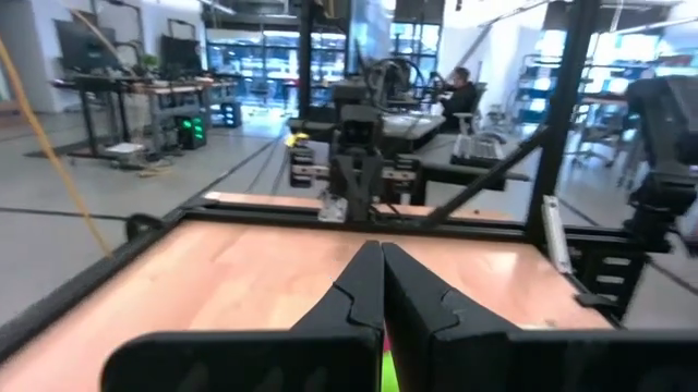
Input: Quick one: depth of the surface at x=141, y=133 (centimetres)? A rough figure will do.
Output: Around 450 cm.
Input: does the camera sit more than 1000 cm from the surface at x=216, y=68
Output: No.
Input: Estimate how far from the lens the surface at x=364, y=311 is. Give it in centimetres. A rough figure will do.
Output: Around 6 cm.
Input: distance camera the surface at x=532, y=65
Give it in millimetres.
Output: Around 3632 mm.
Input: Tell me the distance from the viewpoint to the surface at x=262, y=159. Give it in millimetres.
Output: Around 4660 mm.
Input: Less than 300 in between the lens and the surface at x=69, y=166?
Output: Yes.
